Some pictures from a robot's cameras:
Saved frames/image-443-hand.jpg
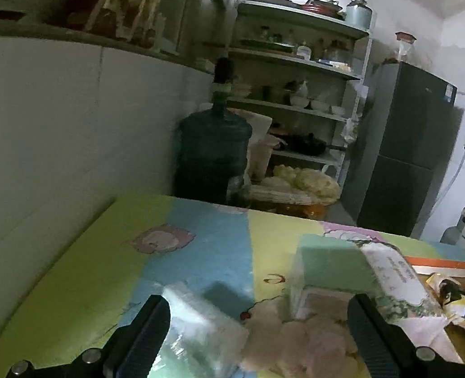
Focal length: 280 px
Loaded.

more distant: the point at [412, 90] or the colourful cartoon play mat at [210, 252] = the point at [412, 90]
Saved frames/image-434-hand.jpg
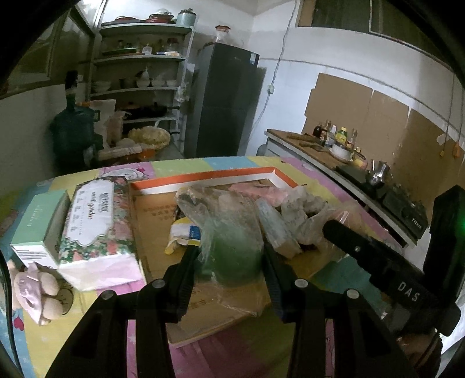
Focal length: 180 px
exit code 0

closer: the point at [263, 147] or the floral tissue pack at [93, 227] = the floral tissue pack at [93, 227]
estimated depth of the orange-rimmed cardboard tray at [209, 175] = 308 millimeters
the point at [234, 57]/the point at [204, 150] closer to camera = the point at [234, 57]
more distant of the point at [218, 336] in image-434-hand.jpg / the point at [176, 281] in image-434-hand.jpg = the point at [218, 336] in image-434-hand.jpg
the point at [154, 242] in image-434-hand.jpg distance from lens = 203 millimeters
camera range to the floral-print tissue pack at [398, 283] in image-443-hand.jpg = 226 millimeters
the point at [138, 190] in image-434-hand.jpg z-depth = 249 millimeters
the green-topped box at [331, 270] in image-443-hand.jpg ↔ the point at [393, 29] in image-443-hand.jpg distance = 2615 millimeters
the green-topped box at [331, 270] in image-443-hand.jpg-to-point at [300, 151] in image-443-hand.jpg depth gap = 1781 millimeters
